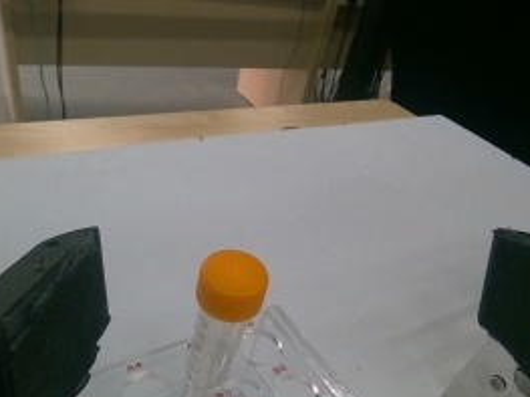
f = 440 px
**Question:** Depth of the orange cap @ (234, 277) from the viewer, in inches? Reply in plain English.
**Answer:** The distance between the lens and the orange cap @ (234, 277) is 5.1 inches.

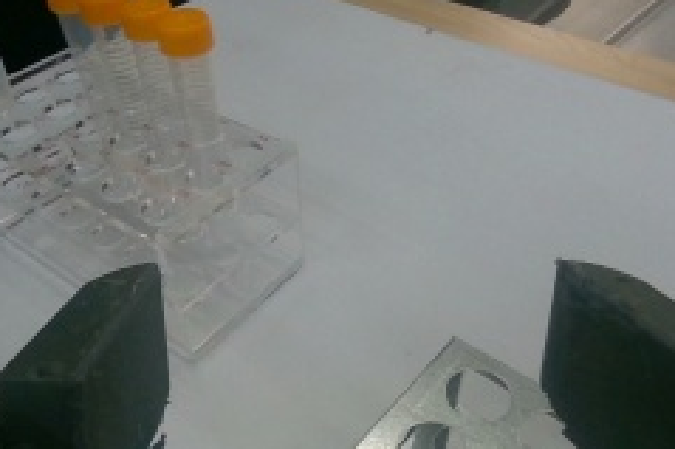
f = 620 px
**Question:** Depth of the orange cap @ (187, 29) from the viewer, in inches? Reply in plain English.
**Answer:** The distance between the lens and the orange cap @ (187, 29) is 9.0 inches.

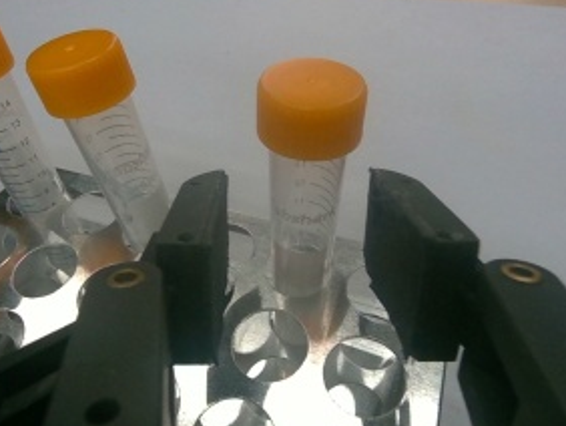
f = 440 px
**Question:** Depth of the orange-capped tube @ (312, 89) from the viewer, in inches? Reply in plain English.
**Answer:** The distance between the lens and the orange-capped tube @ (312, 89) is 3.2 inches.

